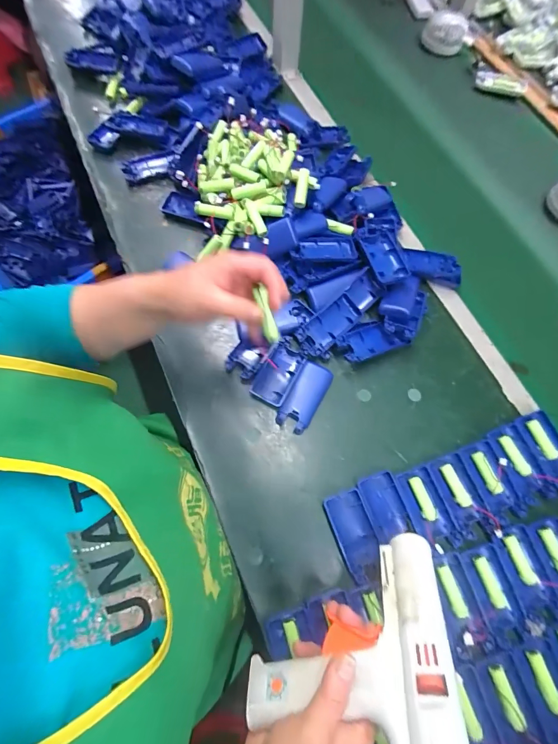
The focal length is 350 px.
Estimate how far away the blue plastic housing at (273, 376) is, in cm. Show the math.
Endpoints: (288, 349), (260, 401)
Physical size ≈ 8.0 cm
Size in the image = sqrt((288 - 260)^2 + (401 - 349)^2) = 59 px
Depth = focal length * physical size / size in the image = 350 * 8.0 / 59 = 47.5 cm
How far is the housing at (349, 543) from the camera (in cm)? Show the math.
Endpoints: (341, 492), (376, 583)
Physical size ≈ 11.3 cm
Size in the image = sqrt((376 - 341)^2 + (583 - 492)^2) = 97 px
Depth = focal length * physical size / size in the image = 350 * 11.3 / 97 = 40.8 cm
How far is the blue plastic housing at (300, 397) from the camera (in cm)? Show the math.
Endpoints: (325, 368), (293, 431)
Physical size ≈ 9.3 cm
Size in the image = sqrt((325 - 293)^2 + (431 - 368)^2) = 71 px
Depth = focal length * physical size / size in the image = 350 * 9.3 / 71 = 45.8 cm
